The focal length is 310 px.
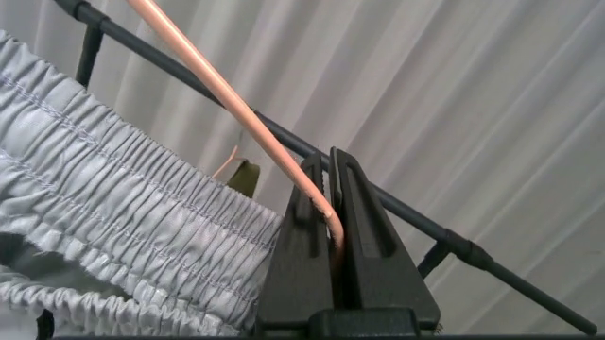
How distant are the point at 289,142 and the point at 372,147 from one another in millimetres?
604

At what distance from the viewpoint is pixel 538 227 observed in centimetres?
103.5

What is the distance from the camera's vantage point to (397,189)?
3.533 feet

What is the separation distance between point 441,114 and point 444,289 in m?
0.685

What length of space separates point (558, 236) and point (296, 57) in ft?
3.583

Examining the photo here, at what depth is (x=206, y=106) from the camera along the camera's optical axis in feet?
3.861

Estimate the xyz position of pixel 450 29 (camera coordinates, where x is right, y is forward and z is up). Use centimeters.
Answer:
(45.5, 92.3, 41.8)

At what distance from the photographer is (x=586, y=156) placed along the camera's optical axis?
0.951m

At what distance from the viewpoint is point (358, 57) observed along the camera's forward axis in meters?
0.992

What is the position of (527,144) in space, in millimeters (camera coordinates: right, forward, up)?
(722, 965, 74)

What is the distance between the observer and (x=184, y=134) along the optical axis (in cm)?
123.1

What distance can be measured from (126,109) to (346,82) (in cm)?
89.6

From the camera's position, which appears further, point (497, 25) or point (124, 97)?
point (124, 97)

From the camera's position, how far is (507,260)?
1.085 m

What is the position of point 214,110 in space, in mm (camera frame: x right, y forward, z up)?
(-332, 1179, 221)

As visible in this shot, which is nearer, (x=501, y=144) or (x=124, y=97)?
(x=501, y=144)

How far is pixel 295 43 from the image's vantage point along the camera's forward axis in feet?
3.399

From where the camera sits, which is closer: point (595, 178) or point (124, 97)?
point (595, 178)

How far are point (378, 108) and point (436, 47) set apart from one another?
24.8cm

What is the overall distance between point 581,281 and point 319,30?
128.4cm

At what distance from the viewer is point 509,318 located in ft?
3.859
